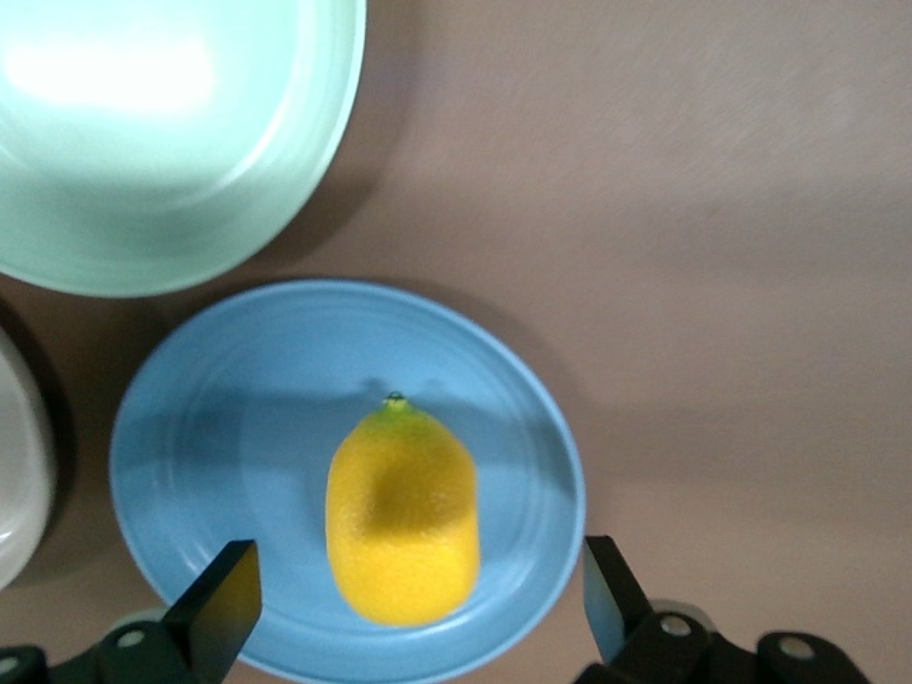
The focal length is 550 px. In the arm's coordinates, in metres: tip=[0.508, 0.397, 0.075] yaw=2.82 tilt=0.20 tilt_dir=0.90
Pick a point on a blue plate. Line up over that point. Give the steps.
Blue plate: at (235, 416)
Going straight down, the gripper lands at: (429, 512)
Gap right in the image ≈ -0.085 m
Gap up in the image ≈ 0.010 m
Image right, in the arm's axes = (cos(yaw), sin(yaw)) = (cos(2.82), sin(2.82)) = (-0.949, 0.316)
Image up, in the arm's axes = (-sin(yaw), cos(yaw)) = (-0.316, -0.949)
Move = gap right * image right + gap up * image up = -0.085 * (-0.949, 0.316) + 0.010 * (-0.316, -0.949) = (0.078, -0.036) m
Goal = tip + move = (0.508, 0.397) + (0.078, -0.036) = (0.586, 0.361) m
Distance to move = sqrt(0.078^2 + (-0.036)^2) = 0.086 m
Lined up before moving (within 0.02 m)? 0.086 >= 0.02, so no
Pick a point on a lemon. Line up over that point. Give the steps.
Lemon: at (403, 549)
Going straight down, the gripper lands at: (429, 512)
Gap right in the image ≈ -0.008 m
Gap up in the image ≈ -0.011 m
Image right, in the arm's axes = (cos(yaw), sin(yaw)) = (cos(2.82), sin(2.82)) = (-0.949, 0.316)
Image up, in the arm's axes = (-sin(yaw), cos(yaw)) = (-0.316, -0.949)
Move = gap right * image right + gap up * image up = -0.008 * (-0.949, 0.316) + (-0.011) * (-0.316, -0.949) = (0.011, 0.008) m
Goal = tip + move = (0.508, 0.397) + (0.011, 0.008) = (0.519, 0.405) m
Distance to move = sqrt(0.011^2 + 0.008^2) = 0.014 m
Lined up before moving (within 0.02 m)? 0.014 < 0.02, so yes
